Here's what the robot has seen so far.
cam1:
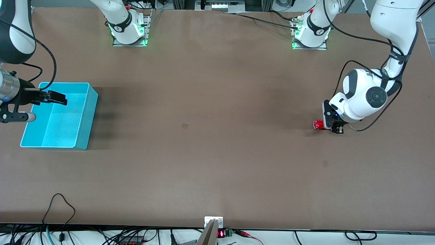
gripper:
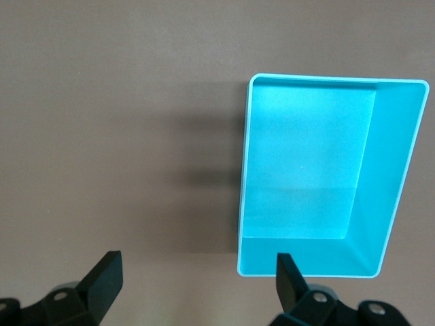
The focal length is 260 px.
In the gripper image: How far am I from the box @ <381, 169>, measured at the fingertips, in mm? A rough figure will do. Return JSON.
{"answer_mm": 391}

